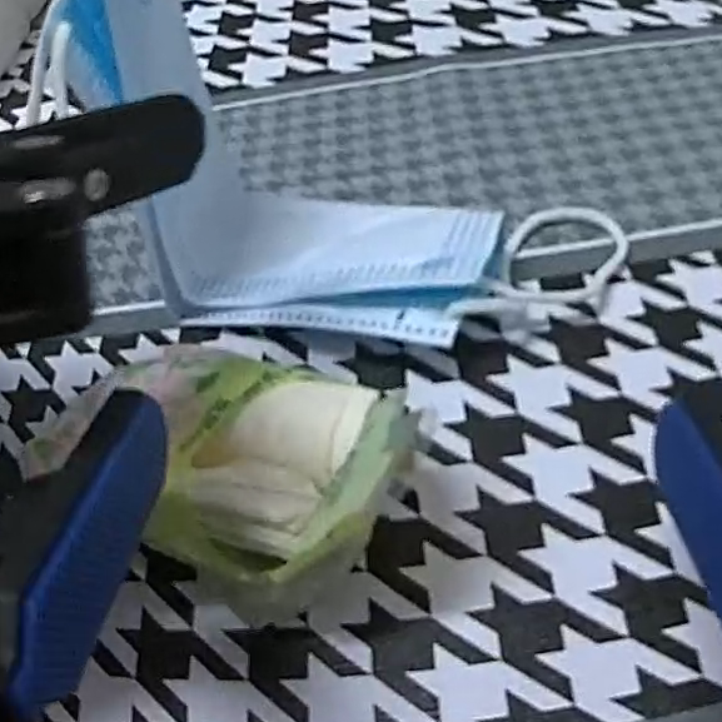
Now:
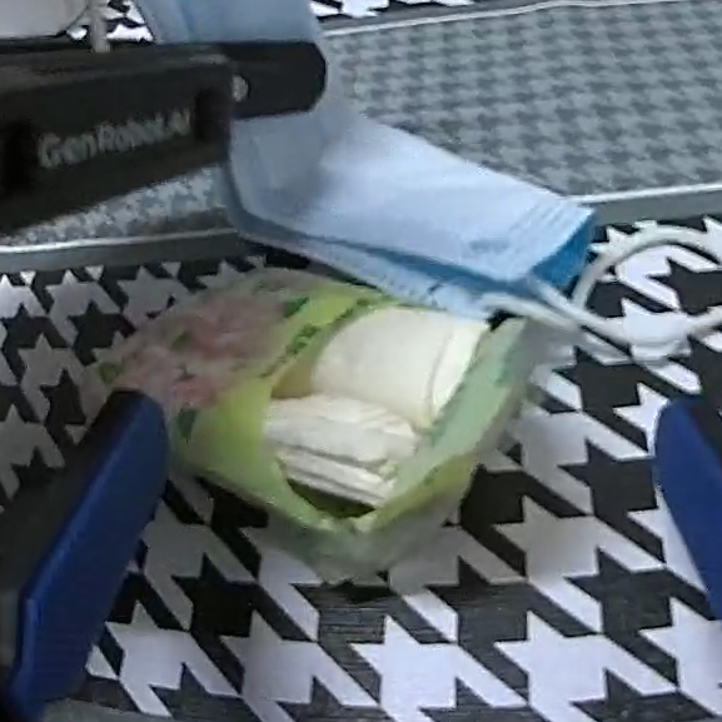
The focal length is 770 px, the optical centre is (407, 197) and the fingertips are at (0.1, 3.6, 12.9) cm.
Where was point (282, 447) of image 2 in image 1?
[203, 511]
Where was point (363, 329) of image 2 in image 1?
[268, 401]
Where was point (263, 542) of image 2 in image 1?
[194, 594]
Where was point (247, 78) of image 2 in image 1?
[105, 166]
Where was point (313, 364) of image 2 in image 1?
[226, 435]
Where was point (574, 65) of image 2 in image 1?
[461, 130]
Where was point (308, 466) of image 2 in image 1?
[227, 527]
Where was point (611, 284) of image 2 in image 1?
[496, 341]
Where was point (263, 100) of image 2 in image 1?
[129, 186]
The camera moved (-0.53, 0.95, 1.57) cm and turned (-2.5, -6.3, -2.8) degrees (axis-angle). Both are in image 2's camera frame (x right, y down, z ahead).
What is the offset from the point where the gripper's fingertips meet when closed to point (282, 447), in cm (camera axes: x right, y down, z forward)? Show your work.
Match in image 1: (203, 511)
Lens distortion: too large to triangulate
Estimated depth ~ 11.6 cm
Right of the camera ~ -2.0 cm
Down from the camera ~ 3.9 cm
From the fingertips = (right, down, depth) - fingertips = (-2.0, 3.9, 11.6) - (0.1, 3.6, 12.9) = (-2.1, 0.3, -1.3) cm
Would the fingertips close on that exact spot? maybe
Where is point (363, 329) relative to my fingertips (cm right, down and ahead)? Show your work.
Match in image 1: (268, 401)
Lens distortion: too large to triangulate
Estimated depth ~ 13.6 cm
Right of the camera = (x - centre x) * depth / focal length = (363 - 407) * 13.6 / 770 = -0.8 cm
Down from the camera = (y - centre y) * depth / focal length = (329 - 197) * 13.6 / 770 = 2.3 cm
From the fingertips = (right, down, depth) - fingertips = (-0.8, 2.3, 13.6) - (0.1, 3.6, 12.9) = (-0.9, -1.3, 0.7) cm
Would the fingertips close on that exact spot? maybe
